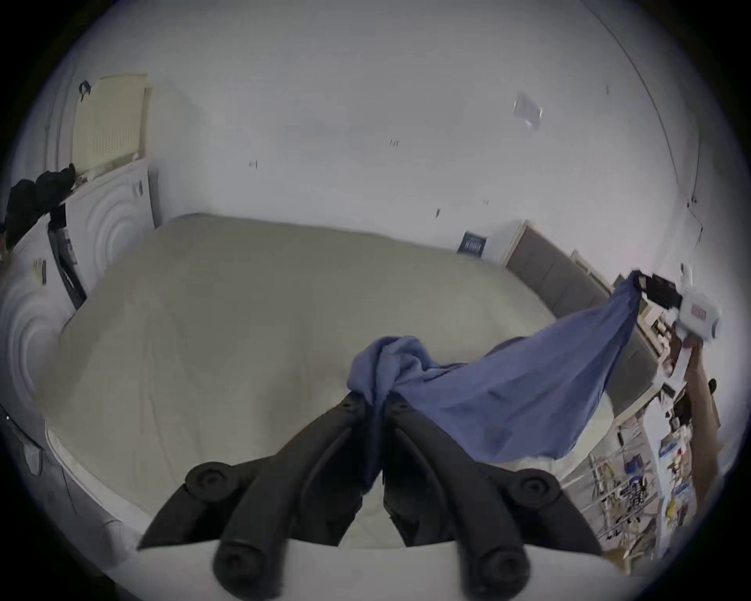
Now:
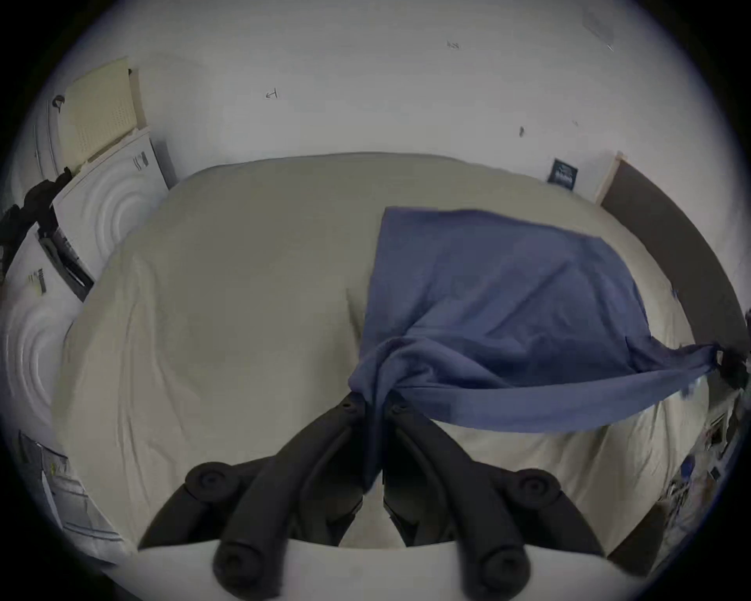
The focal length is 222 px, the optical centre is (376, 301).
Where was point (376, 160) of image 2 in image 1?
[323, 236]
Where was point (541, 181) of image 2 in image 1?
[453, 251]
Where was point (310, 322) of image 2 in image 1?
[280, 344]
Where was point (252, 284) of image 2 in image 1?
[246, 321]
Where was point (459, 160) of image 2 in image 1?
[386, 236]
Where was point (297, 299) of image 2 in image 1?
[273, 332]
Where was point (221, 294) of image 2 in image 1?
[226, 324]
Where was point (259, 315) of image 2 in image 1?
[252, 338]
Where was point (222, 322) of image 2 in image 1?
[229, 340]
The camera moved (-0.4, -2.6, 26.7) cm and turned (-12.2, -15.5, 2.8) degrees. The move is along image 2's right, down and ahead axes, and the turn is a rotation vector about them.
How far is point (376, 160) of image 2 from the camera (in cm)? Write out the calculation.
In image 1: (323, 236)
Lens distortion: too large to triangulate
Depth by eye ≈ 61.7 cm
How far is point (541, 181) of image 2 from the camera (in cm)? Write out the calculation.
In image 1: (453, 251)
Lens distortion: too large to triangulate
Depth by eye ≈ 69.5 cm
